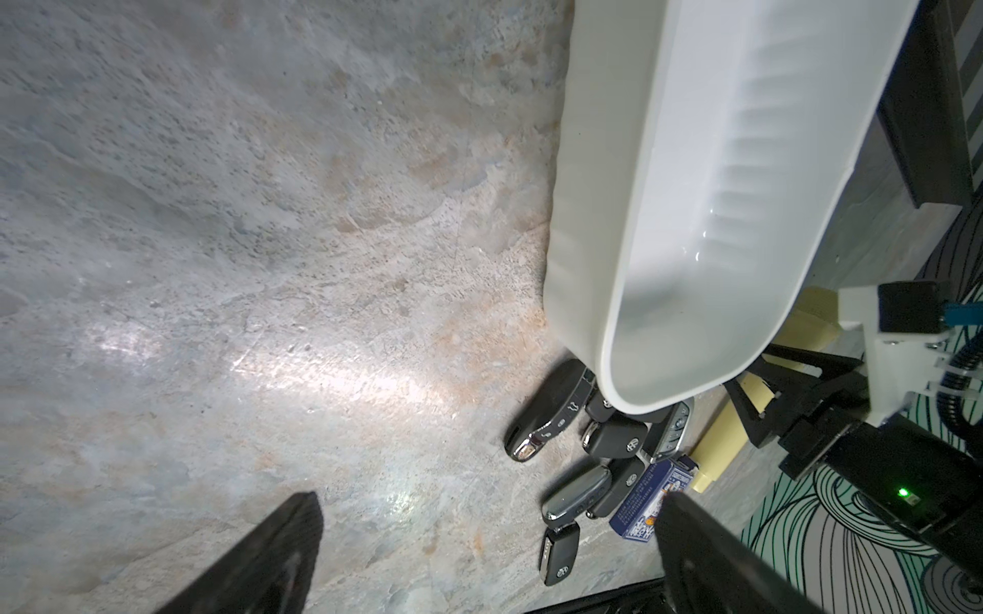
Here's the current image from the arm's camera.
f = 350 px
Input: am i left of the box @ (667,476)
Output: yes
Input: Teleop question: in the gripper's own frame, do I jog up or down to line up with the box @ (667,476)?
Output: down
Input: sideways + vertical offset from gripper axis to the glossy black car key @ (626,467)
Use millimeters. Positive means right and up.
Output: 125, -167
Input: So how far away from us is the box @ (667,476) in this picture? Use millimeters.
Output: 347
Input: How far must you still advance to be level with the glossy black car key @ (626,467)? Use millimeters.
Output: 153
